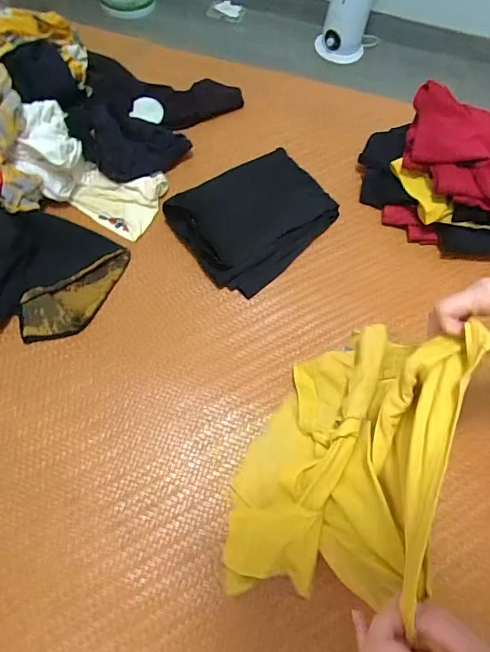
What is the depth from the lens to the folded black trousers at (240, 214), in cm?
66.6
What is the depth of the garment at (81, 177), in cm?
66.1
